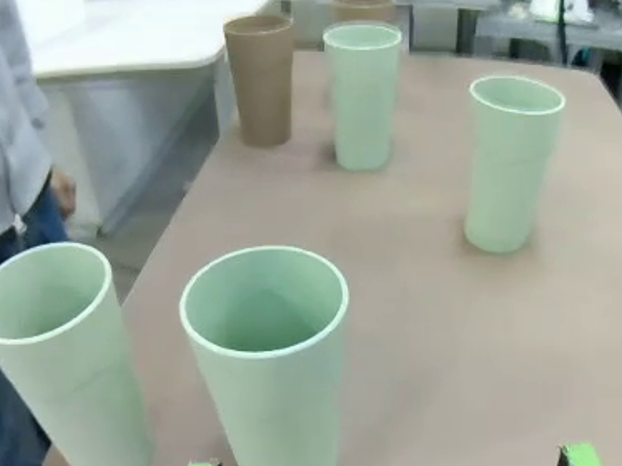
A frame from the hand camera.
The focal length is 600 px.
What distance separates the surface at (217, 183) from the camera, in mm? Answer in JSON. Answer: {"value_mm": 731}
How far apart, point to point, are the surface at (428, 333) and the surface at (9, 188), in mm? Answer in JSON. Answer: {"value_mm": 520}
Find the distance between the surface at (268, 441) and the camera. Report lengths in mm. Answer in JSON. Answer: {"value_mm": 324}
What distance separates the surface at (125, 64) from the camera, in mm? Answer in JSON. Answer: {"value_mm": 1164}
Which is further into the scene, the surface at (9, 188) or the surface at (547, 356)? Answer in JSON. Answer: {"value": "surface at (9, 188)"}
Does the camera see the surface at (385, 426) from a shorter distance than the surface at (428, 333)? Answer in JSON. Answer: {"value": true}
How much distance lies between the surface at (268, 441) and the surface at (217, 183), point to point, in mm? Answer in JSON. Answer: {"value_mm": 453}
